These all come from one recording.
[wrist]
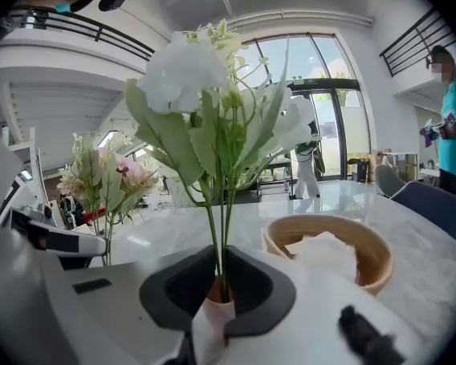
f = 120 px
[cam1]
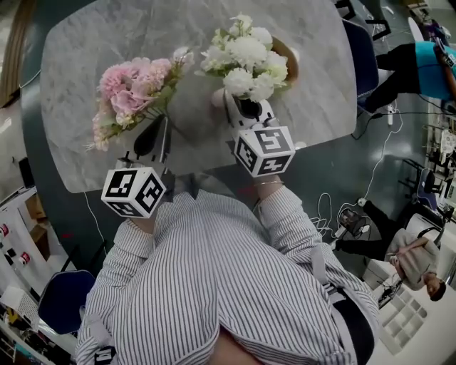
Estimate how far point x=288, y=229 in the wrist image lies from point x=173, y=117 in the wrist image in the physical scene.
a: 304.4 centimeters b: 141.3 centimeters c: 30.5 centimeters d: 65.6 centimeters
c
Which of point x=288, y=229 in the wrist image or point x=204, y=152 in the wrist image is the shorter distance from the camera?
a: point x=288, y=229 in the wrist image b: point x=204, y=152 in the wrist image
b
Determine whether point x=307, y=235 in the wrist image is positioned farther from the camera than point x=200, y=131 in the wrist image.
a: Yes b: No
a
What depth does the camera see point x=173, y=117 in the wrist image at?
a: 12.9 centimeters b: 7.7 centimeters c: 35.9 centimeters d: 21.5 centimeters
b
